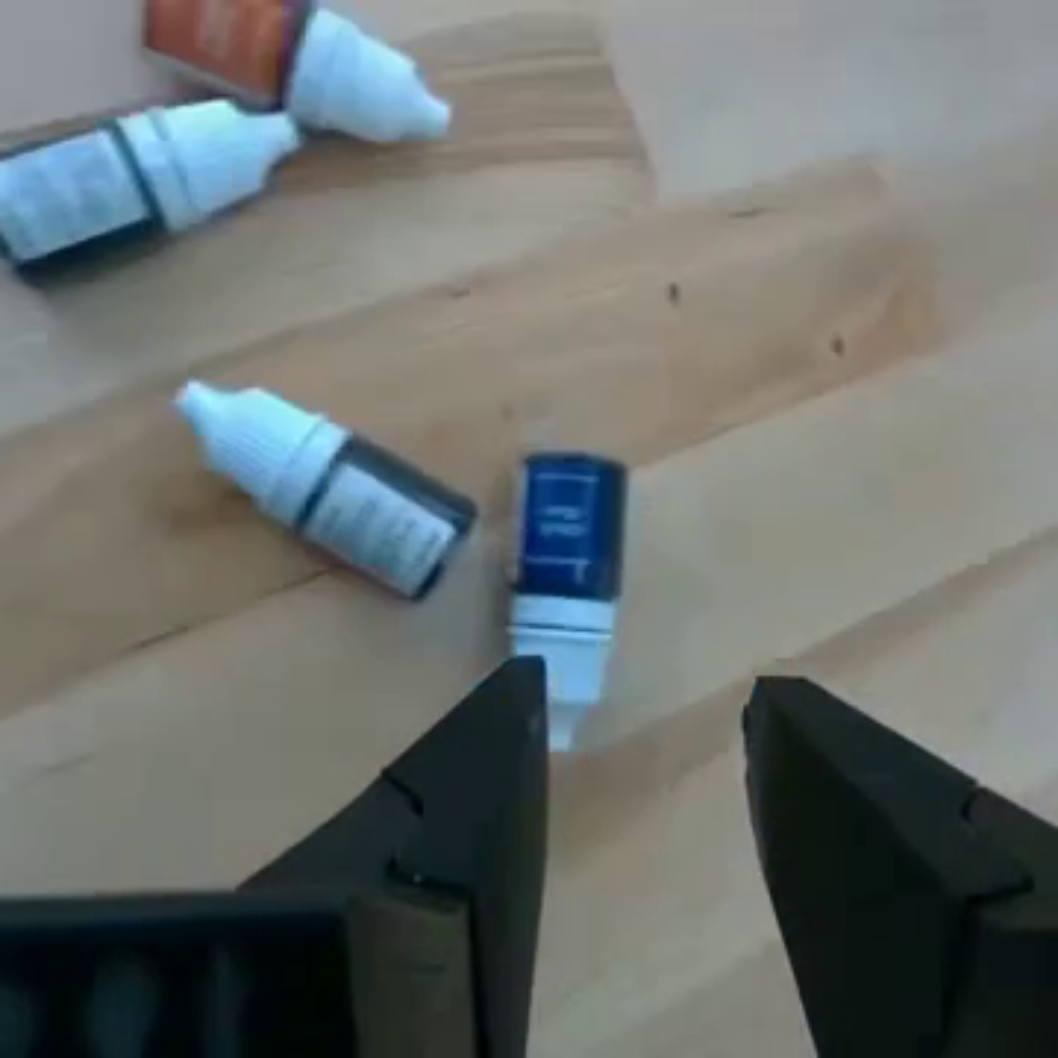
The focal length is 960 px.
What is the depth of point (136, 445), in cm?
15.5
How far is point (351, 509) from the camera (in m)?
0.146
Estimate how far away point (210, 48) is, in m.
0.147
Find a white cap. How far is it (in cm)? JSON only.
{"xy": [216, 157], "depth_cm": 14.6}
